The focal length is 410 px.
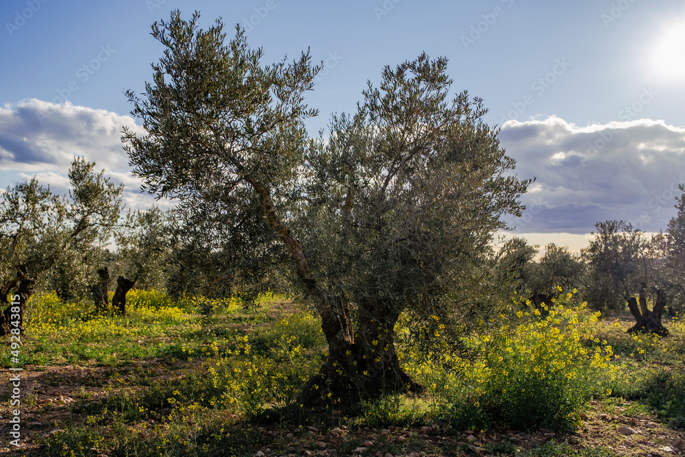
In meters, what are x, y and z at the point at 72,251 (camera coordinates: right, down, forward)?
(-12.36, 1.07, 18.70)

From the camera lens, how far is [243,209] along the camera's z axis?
9414 mm

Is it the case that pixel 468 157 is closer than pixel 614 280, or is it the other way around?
pixel 468 157

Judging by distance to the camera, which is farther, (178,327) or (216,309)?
(178,327)

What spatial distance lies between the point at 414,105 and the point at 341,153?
218 cm

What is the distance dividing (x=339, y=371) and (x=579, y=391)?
5.40m

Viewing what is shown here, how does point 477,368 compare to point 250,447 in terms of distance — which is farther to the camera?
point 477,368

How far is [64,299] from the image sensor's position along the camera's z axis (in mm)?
22609

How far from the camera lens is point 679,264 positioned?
20.4m

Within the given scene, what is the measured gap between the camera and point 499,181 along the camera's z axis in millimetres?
10188

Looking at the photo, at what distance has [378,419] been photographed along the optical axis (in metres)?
8.82

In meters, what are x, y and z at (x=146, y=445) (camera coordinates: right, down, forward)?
(-3.77, 4.16, 7.83)

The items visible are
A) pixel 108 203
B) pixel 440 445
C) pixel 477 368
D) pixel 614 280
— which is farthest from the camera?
pixel 614 280

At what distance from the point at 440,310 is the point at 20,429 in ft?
31.5

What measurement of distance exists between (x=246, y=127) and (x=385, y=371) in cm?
679

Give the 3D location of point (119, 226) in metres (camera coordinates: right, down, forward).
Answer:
(-11.97, -0.11, 21.91)

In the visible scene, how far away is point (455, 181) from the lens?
27.4ft

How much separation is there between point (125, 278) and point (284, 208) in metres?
20.0

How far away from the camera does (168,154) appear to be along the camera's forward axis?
28.1 ft

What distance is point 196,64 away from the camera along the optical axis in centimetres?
869

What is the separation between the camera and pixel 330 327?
10.3m

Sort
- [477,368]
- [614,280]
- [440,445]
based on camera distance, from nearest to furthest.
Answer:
1. [440,445]
2. [477,368]
3. [614,280]

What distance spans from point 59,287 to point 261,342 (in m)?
11.7
